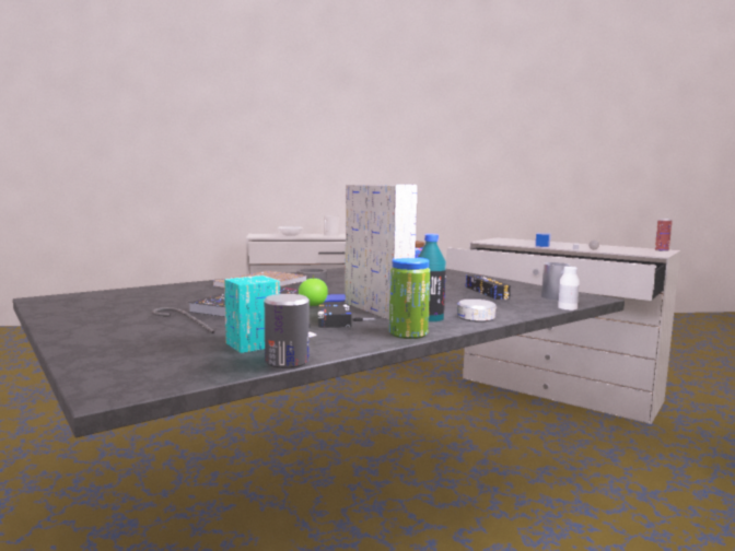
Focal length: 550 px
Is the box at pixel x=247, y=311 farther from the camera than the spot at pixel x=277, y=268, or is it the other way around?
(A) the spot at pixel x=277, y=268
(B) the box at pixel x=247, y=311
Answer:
A
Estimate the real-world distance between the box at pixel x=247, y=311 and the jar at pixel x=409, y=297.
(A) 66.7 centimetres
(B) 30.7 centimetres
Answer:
B
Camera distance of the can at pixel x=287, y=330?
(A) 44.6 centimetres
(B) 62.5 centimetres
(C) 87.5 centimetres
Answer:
C
